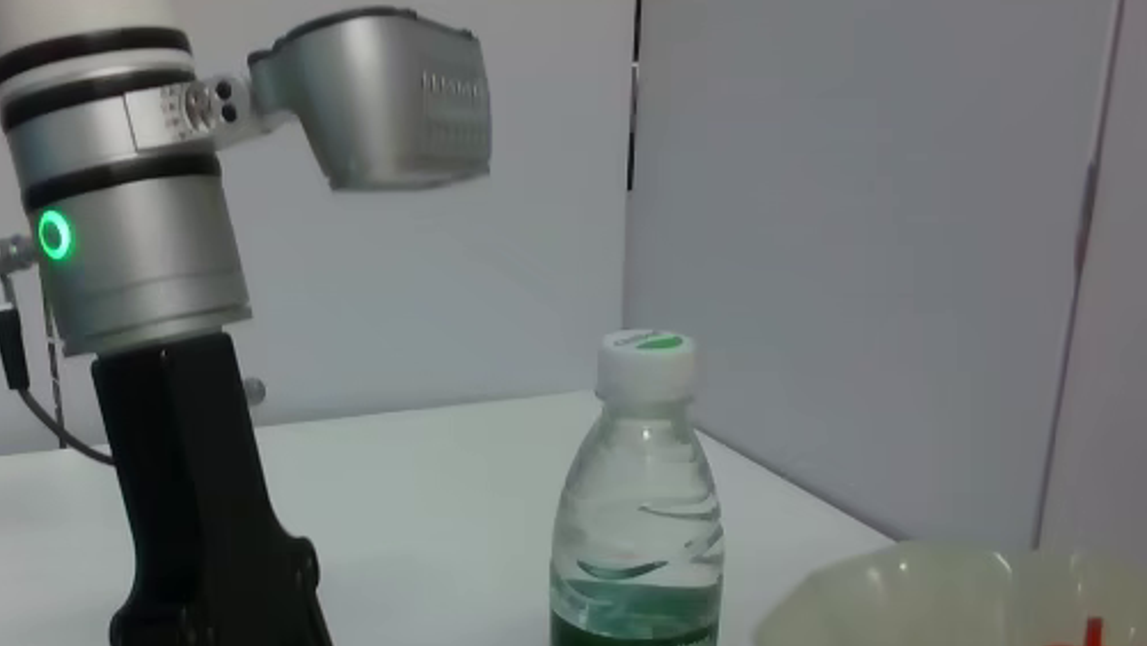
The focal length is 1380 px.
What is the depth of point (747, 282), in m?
0.871
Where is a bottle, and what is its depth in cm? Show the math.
Position in the image: (639, 596)
Edge pixels: (551, 577), (722, 590)
Apparent span = √((722 − 551)² + (590 − 577)²) = 171 px
Actual span ≈ 5.9 cm
Distance from the camera = focal length × actual span ÷ apparent span = 1380 × 5.9 ÷ 171 = 47.6 cm
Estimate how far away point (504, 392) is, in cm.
102.5
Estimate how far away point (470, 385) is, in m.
1.014
